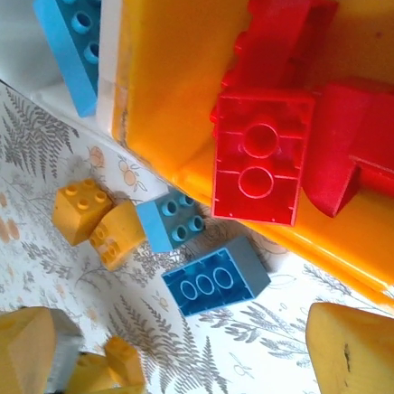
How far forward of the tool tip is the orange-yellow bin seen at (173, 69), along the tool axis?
2.4 in
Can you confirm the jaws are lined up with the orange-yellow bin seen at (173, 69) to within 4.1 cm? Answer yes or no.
no
